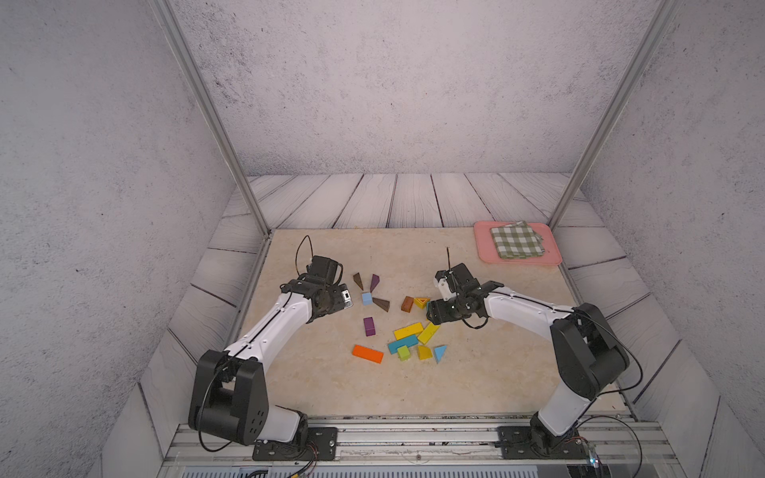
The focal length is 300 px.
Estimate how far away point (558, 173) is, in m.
1.079
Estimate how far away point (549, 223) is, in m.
1.232
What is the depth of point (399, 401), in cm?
81.3
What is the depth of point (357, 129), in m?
0.960
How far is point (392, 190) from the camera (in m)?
1.135
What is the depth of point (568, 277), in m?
1.136
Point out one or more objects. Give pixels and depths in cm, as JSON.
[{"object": "green small cube block", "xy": [403, 352], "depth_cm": 88.4}, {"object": "orange long wooden block", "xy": [359, 351], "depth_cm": 91.3}, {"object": "pink tray", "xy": [485, 240], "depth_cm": 119.8}, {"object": "green checkered cloth", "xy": [515, 239], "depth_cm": 118.0}]
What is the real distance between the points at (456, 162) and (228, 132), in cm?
75.3
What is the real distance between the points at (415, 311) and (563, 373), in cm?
53.1
